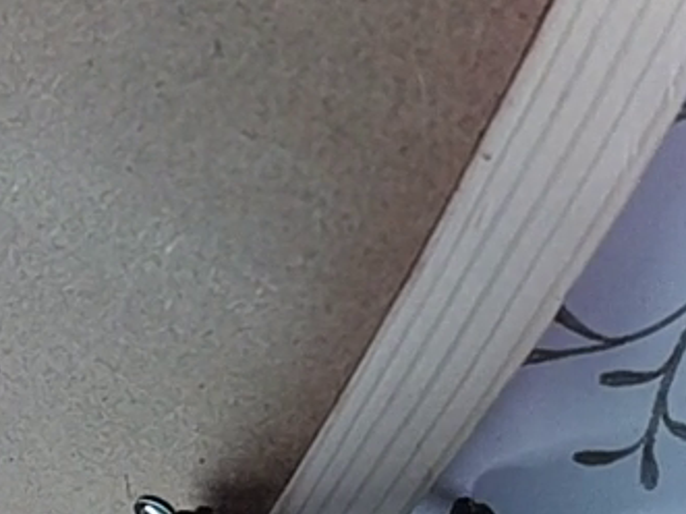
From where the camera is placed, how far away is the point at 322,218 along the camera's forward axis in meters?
0.09

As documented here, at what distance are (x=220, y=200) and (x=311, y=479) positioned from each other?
0.121 ft

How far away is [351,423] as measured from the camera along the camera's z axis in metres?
0.08

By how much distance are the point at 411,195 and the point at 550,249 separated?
0.02 m

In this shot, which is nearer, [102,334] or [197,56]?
[197,56]

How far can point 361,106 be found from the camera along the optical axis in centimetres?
7.9

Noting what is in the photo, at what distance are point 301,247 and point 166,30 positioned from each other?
0.03 metres

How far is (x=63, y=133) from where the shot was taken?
92 millimetres

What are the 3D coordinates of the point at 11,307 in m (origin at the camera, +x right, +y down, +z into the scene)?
(-0.054, 0.009, 0.107)

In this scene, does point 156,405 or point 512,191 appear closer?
point 512,191

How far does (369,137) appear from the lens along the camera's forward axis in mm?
80

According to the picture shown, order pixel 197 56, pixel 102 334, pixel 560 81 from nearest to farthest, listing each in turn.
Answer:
pixel 560 81
pixel 197 56
pixel 102 334

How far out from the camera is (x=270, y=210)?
8.7 centimetres

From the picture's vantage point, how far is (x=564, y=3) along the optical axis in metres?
0.06

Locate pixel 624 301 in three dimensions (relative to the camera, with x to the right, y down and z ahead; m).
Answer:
(0.035, 0.006, 0.083)

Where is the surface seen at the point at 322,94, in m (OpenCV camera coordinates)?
(-0.002, -0.019, 0.080)

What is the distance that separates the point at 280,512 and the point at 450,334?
36 mm

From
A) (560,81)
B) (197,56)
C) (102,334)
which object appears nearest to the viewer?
(560,81)

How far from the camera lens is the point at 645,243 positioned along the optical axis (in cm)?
7.9

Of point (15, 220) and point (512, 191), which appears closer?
point (512, 191)

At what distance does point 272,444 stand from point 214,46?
56 millimetres

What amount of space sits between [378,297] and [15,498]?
9.3 centimetres

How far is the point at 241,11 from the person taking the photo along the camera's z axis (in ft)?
0.26
